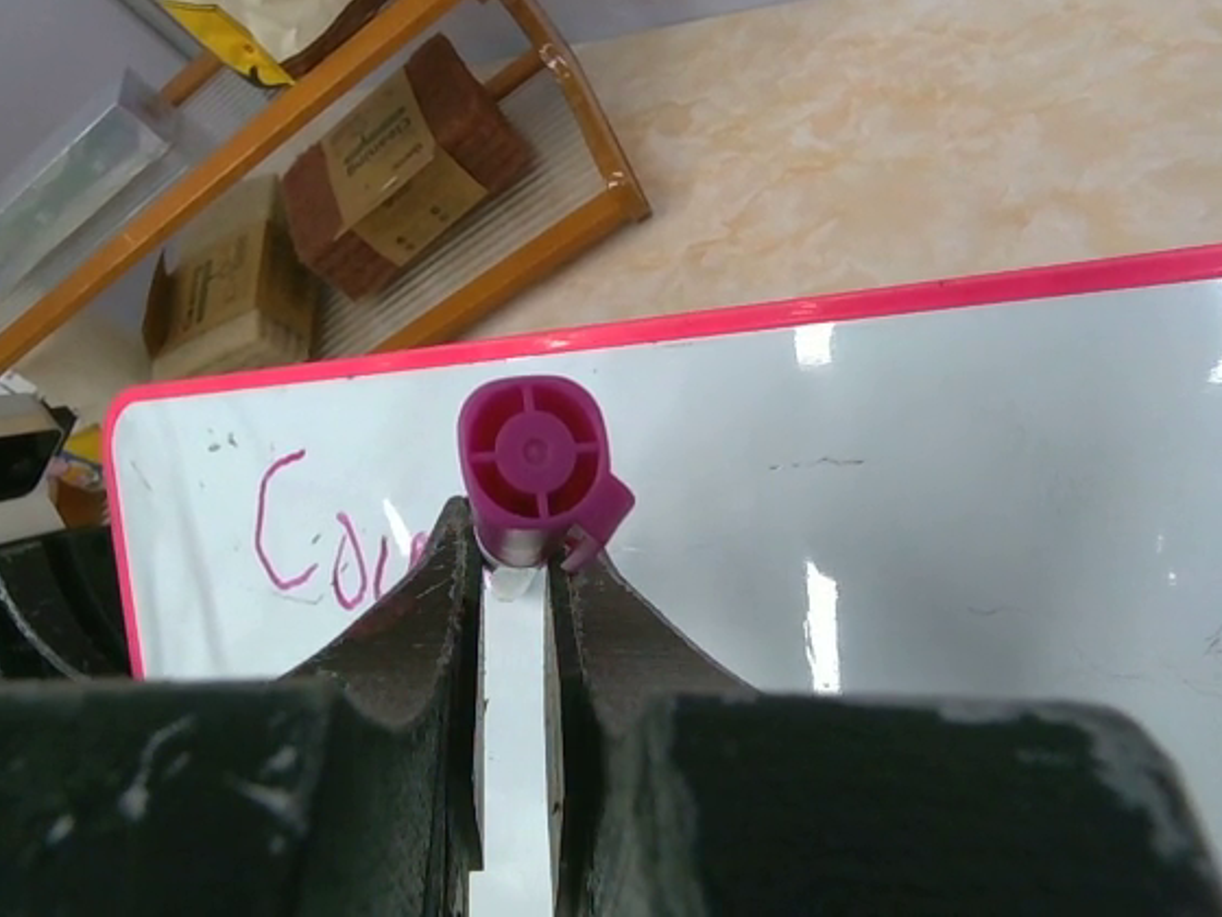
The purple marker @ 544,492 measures 1.6 centimeters across.
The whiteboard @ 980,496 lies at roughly 16.3 centimeters from the camera.
